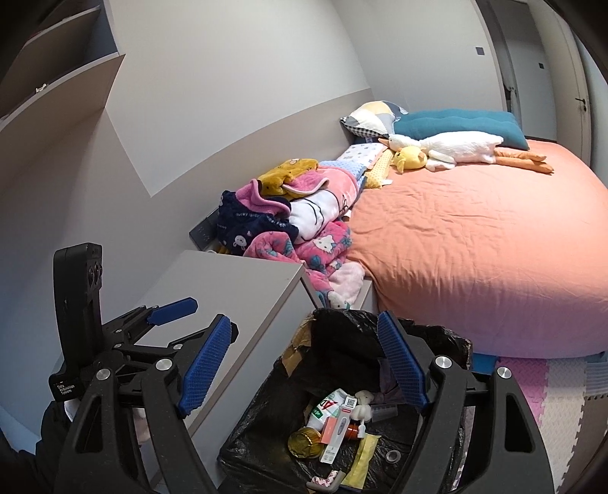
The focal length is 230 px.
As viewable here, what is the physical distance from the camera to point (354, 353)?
0.479 meters

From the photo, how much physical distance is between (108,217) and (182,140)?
362 mm

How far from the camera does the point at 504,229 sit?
621mm

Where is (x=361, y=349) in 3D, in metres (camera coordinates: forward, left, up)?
(0.453, -0.118, -0.196)

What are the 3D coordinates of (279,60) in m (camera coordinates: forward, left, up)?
(0.960, 0.140, 1.093)

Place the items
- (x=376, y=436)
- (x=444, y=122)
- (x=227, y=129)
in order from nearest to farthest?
(x=376, y=436) → (x=227, y=129) → (x=444, y=122)

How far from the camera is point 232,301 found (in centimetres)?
43.0

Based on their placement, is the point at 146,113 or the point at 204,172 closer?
the point at 146,113

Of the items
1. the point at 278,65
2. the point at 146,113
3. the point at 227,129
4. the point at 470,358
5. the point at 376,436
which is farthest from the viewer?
the point at 278,65

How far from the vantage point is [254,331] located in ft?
1.156

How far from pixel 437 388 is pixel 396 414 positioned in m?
0.452

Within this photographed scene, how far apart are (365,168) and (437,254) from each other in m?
0.721

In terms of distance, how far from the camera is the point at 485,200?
2.517ft

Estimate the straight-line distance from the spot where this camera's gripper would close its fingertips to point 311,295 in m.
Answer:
0.346

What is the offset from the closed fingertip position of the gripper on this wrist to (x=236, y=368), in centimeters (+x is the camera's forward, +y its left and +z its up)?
(19.1, 10.6, -13.7)

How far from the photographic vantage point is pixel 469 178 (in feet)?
3.005

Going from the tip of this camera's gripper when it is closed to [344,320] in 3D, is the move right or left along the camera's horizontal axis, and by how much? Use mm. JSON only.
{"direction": "right", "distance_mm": 75}

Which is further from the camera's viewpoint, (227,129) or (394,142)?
(394,142)

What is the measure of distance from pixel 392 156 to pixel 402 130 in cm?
31.5

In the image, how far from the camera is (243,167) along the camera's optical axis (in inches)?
35.04

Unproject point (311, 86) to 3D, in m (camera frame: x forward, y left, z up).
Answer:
(1.212, -0.042, 1.097)

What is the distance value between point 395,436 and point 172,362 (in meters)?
0.498

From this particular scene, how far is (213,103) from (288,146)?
1.552ft

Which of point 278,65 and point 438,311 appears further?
point 278,65

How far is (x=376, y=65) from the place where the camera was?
184.4 centimetres

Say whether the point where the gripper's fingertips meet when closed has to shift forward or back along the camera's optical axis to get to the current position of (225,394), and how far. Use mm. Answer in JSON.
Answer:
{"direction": "forward", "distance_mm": 171}

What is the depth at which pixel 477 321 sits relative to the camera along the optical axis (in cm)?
59.3
